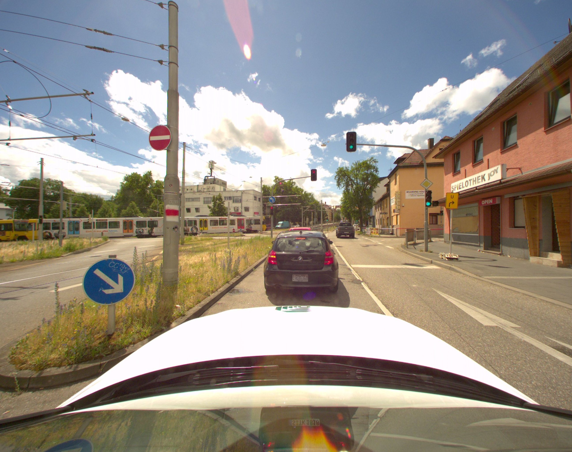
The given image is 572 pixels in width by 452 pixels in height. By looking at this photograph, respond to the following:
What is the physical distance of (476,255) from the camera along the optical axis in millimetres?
9504

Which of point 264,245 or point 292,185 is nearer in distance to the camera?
point 264,245

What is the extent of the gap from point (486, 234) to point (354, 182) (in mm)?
28853

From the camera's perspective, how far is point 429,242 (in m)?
15.8

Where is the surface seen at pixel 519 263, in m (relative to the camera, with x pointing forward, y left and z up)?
(7.63, -8.19, -1.37)

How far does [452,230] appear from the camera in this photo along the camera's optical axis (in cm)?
1440

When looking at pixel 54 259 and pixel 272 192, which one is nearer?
pixel 54 259

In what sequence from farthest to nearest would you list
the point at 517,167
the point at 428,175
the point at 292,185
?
the point at 292,185 → the point at 428,175 → the point at 517,167

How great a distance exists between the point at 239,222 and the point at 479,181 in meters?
38.4

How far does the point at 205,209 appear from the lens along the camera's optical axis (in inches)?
2894

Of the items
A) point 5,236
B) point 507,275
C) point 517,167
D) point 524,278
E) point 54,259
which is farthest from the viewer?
point 5,236

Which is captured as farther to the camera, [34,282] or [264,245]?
[264,245]

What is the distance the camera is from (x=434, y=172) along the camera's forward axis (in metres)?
25.5

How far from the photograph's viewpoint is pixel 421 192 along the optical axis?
25.8 metres

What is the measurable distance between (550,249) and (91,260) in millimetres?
18882

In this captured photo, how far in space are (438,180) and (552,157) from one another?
20.0 meters

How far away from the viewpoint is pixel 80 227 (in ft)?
109

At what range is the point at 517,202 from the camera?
9.23 metres

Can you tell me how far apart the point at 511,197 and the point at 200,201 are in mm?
76681

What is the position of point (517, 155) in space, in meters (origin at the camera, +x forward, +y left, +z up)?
(9.01, -9.56, 2.86)

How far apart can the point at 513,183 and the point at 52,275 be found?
16.6 metres

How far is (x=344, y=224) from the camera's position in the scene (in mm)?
25496

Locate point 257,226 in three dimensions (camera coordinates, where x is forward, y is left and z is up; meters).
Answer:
(45.47, 6.97, -0.37)
